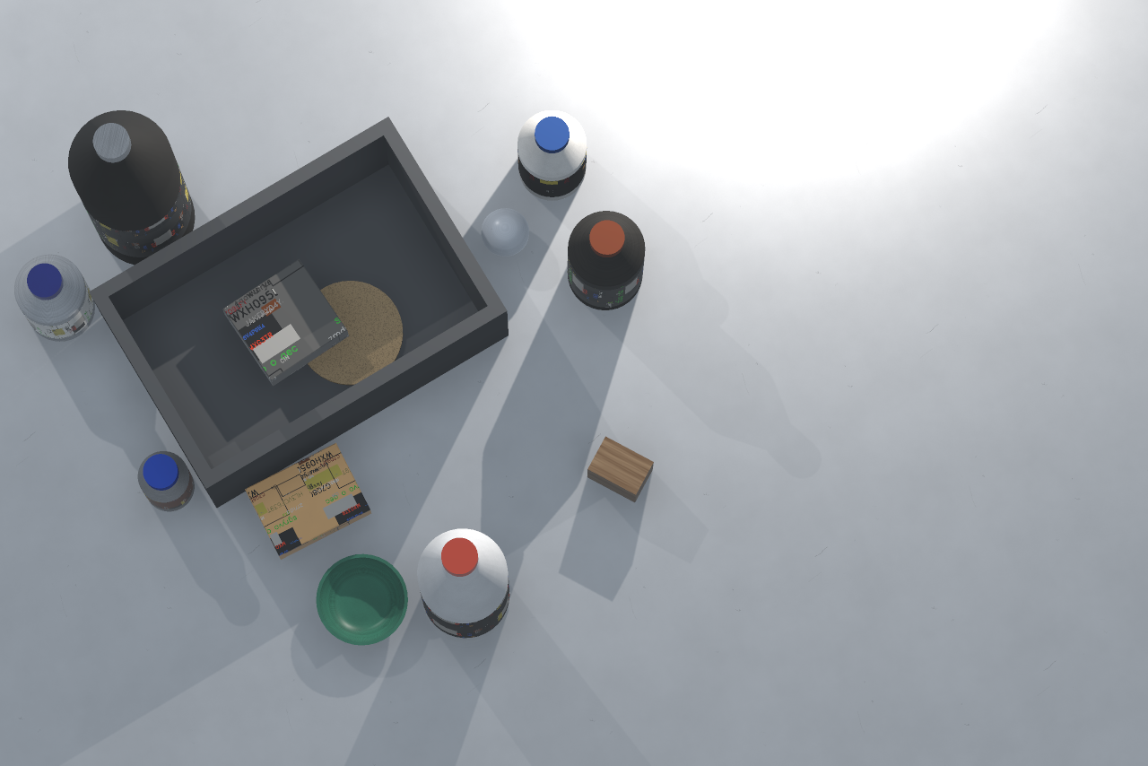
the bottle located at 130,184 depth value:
3.70 m
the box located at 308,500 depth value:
3.90 m
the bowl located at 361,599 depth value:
3.91 m
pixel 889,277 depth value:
3.96 m
